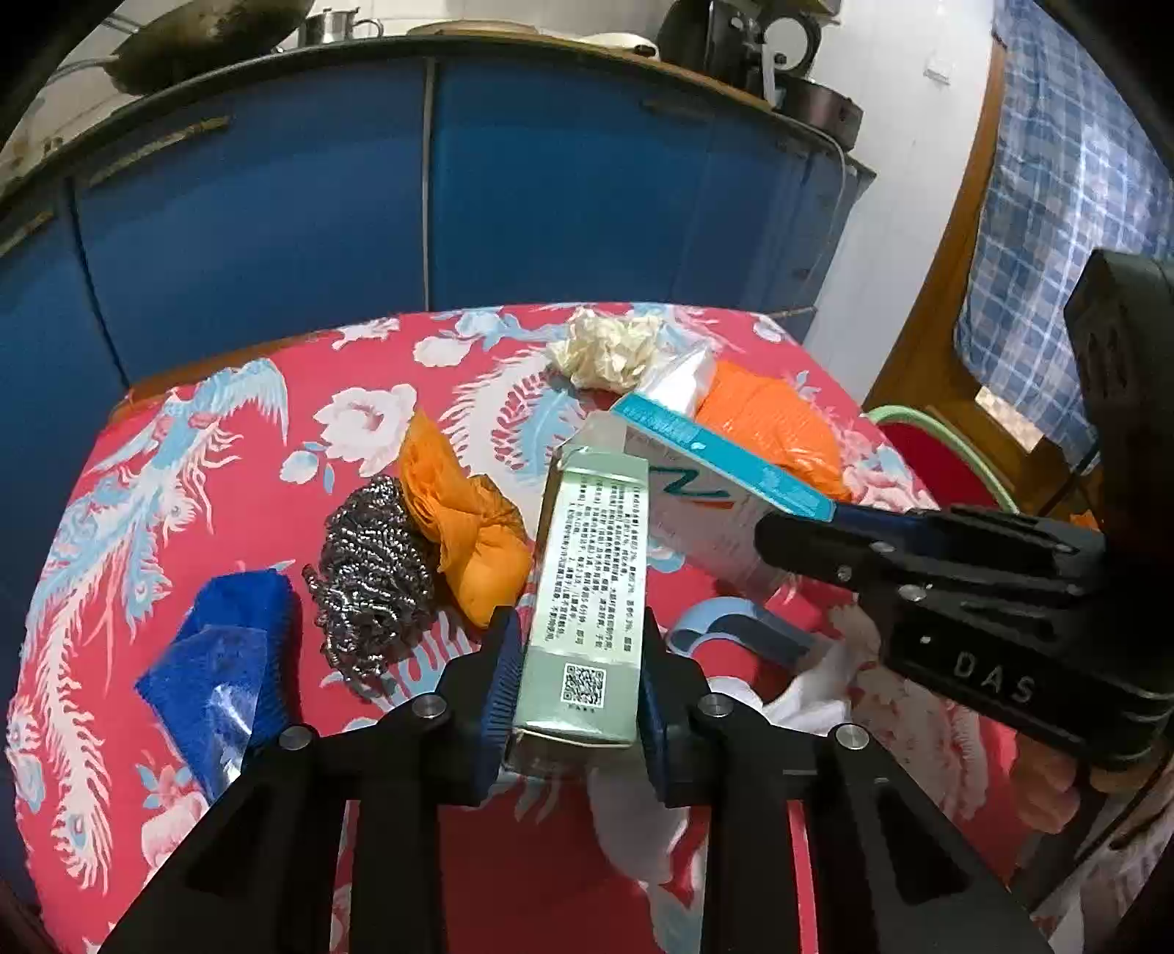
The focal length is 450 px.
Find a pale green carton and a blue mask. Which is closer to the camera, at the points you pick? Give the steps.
Pale green carton: at (587, 565), depth ≈ 10.9 cm
Blue mask: at (734, 630), depth ≈ 15.7 cm
Comparison: 10.9 < 15.7
Answer: pale green carton
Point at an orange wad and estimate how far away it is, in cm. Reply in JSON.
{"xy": [461, 514], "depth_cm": 12.9}
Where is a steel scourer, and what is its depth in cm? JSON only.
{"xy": [374, 579], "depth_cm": 12.3}
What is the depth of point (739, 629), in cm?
15.5
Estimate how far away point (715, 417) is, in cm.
22.2
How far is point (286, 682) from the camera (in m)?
0.130
